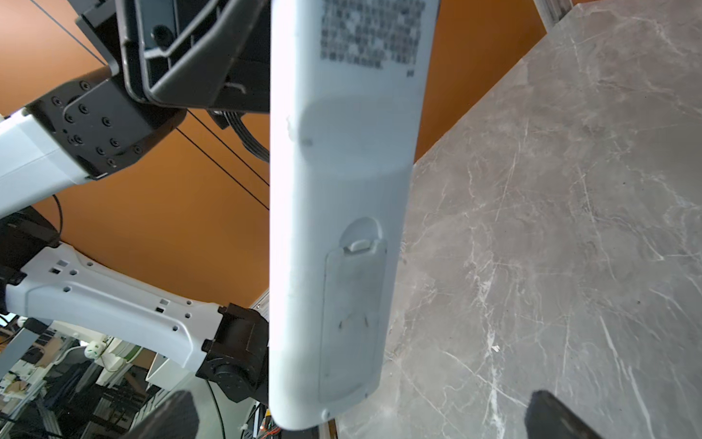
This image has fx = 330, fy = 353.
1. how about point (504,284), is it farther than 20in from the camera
no
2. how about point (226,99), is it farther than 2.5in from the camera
yes
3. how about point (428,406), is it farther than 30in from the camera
no
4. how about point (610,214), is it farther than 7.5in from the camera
yes
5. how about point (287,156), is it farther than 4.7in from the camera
no
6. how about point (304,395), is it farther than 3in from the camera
yes
